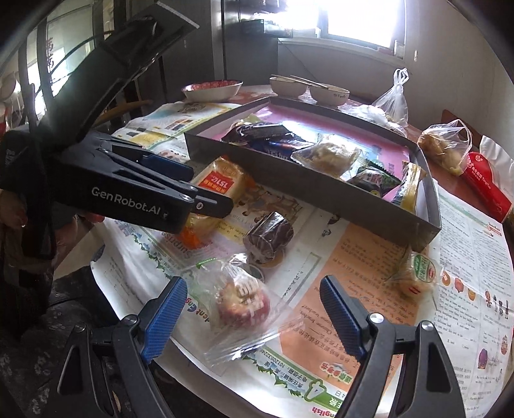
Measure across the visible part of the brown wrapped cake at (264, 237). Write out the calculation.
Real size ≈ 2.5 cm
Endpoints: (253, 226), (278, 250)
Size in the image = √((278 − 253)² + (250 − 226)²) = 35 px
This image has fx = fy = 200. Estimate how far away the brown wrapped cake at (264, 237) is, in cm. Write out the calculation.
Distance = focal length × real size / size in the image = 200 × 2.5 / 35 = 14.3 cm
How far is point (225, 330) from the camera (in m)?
0.111
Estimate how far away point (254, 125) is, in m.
0.195
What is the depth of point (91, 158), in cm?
6.5
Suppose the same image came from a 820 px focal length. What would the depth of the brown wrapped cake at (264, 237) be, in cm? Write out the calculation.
Distance = focal length × real size / size in the image = 820 × 2.5 / 35 = 58.6 cm
